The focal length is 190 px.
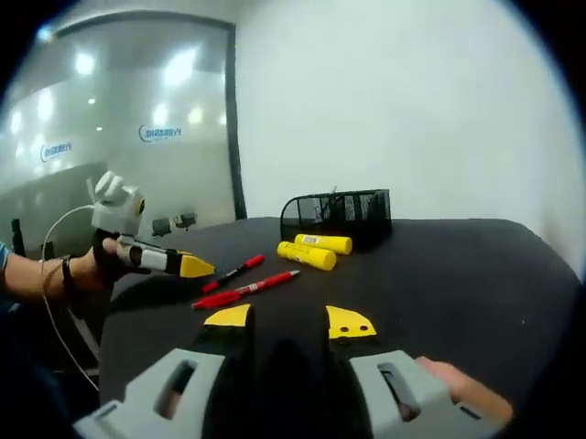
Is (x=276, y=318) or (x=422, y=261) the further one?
(x=422, y=261)

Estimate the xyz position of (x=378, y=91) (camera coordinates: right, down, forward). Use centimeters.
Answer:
(27.9, -40.8, 47.2)

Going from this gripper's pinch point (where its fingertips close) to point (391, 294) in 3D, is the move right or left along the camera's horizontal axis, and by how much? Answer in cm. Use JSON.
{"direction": "right", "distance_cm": 9.3}

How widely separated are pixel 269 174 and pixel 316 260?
71.5 cm

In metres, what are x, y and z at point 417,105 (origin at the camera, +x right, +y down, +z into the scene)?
(0.368, -0.329, 0.401)

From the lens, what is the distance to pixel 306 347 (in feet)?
0.402

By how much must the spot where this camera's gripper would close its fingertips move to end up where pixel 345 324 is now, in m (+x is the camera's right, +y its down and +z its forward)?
(0.015, -0.004, -0.047)

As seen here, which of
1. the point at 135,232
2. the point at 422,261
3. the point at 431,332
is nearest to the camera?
the point at 431,332

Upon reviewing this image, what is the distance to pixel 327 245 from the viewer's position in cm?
32.5

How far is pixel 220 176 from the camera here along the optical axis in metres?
1.042

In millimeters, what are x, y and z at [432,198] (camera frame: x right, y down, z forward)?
(402, -56, 442)

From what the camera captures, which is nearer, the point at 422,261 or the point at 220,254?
the point at 422,261

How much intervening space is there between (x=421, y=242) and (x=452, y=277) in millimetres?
147

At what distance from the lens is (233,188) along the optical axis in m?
1.102

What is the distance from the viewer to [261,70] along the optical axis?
81.8 cm

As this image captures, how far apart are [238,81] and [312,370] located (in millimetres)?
1358

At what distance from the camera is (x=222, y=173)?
1.051 m

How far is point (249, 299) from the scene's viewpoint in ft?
0.675

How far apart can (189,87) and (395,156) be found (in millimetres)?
1146

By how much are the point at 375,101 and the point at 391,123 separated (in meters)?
0.090

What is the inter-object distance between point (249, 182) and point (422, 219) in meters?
0.863

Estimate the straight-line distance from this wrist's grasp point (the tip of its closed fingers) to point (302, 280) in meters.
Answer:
0.119

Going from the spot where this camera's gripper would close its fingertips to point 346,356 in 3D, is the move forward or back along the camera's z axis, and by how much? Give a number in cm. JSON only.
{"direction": "back", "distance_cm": 7.1}

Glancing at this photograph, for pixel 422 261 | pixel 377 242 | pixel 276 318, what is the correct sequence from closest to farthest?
pixel 276 318 → pixel 422 261 → pixel 377 242

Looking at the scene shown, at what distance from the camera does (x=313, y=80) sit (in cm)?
62.7

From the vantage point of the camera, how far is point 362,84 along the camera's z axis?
1.650 feet

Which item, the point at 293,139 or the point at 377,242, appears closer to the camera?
the point at 377,242
